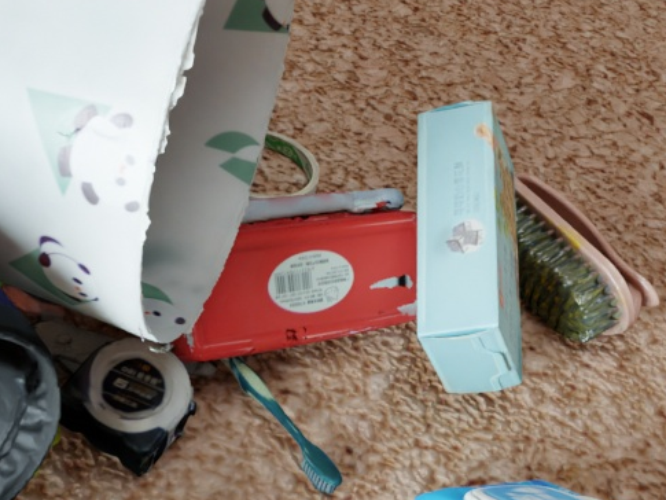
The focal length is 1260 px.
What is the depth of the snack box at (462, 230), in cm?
79.3
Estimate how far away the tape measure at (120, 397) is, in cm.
70.2
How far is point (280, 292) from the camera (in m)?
0.748
